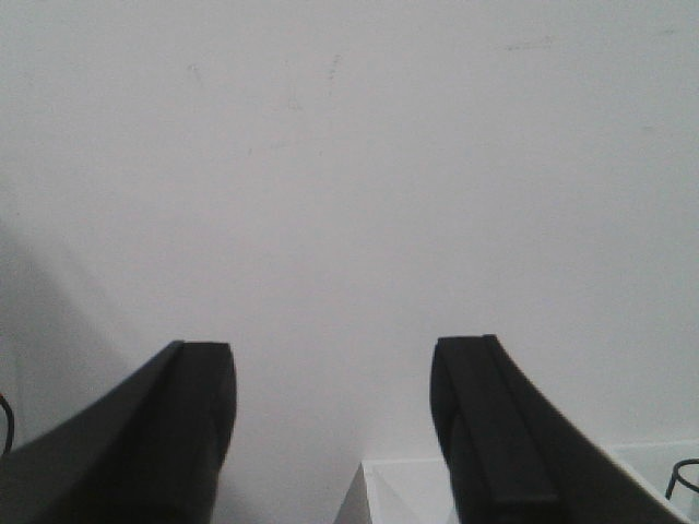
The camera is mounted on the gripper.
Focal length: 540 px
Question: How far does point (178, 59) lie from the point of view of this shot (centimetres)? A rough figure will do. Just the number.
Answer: 65

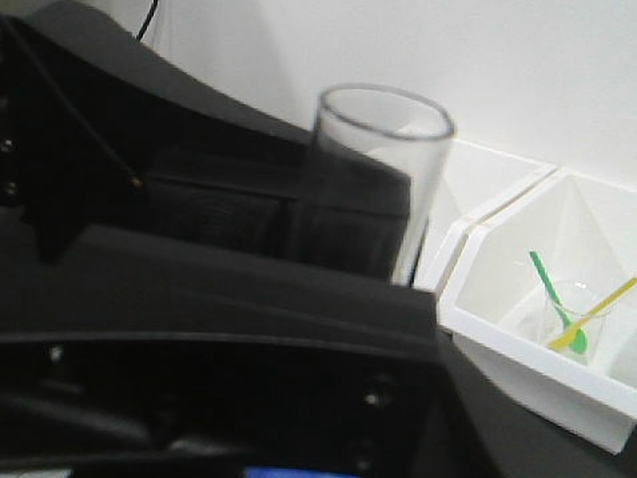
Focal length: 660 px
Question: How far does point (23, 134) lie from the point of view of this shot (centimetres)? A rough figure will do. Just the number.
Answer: 15

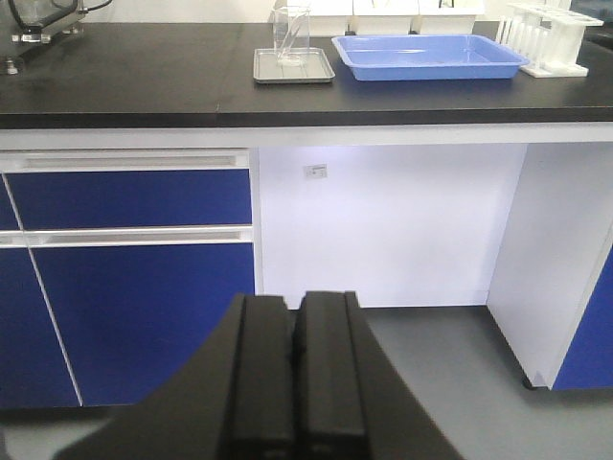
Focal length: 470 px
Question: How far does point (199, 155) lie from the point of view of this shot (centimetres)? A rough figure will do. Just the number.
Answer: 75

